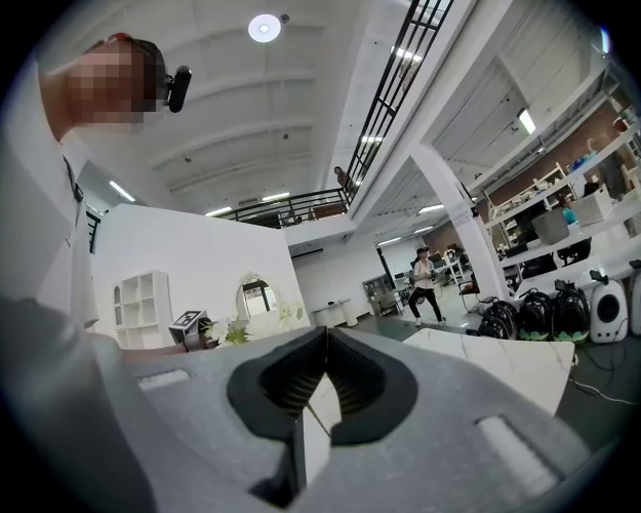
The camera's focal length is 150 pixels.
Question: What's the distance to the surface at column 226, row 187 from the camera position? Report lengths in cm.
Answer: 602.1 cm.

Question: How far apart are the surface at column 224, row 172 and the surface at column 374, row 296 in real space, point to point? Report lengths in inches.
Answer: Close to 296.3 in.

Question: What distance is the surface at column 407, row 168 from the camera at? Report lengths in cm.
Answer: Its depth is about 197.1 cm.

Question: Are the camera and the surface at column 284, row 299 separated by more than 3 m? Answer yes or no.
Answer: No

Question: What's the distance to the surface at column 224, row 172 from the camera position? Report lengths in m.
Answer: Approximately 5.354 m.

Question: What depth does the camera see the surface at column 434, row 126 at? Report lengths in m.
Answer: 1.214 m or so.

